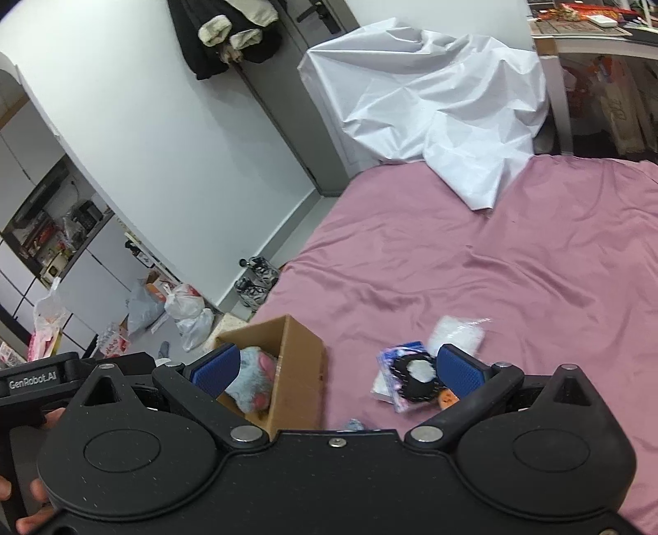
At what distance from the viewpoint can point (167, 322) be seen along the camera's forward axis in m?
1.77

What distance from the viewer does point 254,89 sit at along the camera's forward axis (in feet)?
4.57

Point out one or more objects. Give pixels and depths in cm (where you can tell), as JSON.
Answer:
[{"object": "box", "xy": [300, 371], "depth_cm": 35.8}, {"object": "packet", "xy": [388, 359], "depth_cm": 31.1}, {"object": "clear bag", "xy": [459, 336]}]

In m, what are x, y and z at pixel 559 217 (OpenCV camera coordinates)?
(0.321, -0.077, 0.356)

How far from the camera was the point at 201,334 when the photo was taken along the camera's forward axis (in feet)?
4.61

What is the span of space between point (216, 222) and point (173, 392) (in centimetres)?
147.5

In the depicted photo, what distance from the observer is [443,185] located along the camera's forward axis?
0.54 metres

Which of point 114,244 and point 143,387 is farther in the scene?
point 114,244

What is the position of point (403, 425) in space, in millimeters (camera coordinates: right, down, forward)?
(72, 169, 301)

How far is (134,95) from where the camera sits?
0.98 m

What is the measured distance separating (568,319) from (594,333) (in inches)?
1.47

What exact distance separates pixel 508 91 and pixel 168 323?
2049 mm

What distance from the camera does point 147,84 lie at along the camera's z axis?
100.8cm

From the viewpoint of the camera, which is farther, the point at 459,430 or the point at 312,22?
the point at 312,22

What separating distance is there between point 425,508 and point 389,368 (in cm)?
27.7

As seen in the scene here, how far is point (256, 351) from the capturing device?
420 millimetres

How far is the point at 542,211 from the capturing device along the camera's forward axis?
38.3cm

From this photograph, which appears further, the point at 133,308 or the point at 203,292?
the point at 133,308
